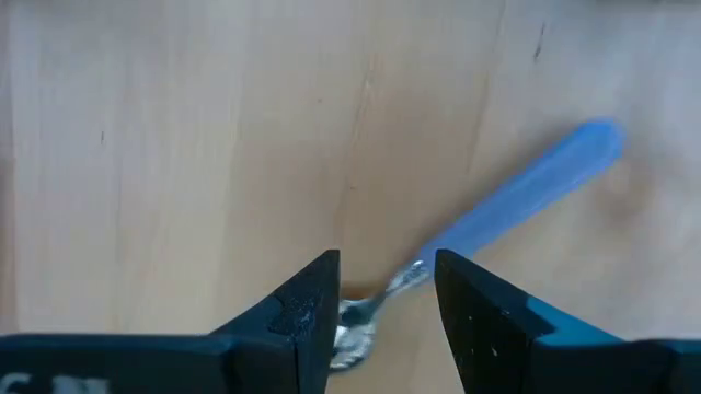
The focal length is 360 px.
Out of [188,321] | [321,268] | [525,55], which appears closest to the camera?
[321,268]

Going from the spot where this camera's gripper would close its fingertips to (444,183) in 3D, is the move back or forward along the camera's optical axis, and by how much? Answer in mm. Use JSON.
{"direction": "forward", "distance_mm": 38}

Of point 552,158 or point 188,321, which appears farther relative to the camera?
point 188,321

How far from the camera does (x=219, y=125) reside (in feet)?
0.479

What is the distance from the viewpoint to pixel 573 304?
0.514 feet

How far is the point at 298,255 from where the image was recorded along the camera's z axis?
15.7cm

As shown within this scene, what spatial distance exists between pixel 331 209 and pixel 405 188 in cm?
3.3

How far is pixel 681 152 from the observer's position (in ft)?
0.461

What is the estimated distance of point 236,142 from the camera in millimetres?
147

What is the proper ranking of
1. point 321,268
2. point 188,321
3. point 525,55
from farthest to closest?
point 188,321 > point 525,55 > point 321,268

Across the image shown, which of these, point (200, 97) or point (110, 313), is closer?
point (200, 97)

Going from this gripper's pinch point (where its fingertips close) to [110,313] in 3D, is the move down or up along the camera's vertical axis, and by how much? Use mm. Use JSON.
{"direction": "down", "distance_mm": 35}

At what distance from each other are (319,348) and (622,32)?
0.155m

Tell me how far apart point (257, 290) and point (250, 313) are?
0.331 feet

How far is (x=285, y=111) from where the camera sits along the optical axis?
14.4 cm

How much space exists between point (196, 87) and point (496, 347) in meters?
0.140

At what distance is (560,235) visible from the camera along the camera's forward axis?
0.492ft

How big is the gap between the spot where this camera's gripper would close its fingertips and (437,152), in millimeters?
58

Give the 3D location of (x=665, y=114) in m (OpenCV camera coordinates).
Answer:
(0.122, -0.034, 0.138)

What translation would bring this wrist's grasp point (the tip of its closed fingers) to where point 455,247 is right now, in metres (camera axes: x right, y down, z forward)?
(0.032, 0.001, 0.039)

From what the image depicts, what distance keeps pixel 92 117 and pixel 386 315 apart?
153 mm

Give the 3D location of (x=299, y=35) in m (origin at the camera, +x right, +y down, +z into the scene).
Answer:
(-0.021, -0.064, 0.137)

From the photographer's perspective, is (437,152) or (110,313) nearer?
(437,152)

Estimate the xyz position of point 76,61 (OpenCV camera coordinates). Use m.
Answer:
(-0.113, -0.056, 0.142)

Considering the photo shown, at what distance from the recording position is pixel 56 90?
0.145 m

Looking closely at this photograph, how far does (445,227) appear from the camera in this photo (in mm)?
151

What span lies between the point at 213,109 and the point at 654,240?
193 mm
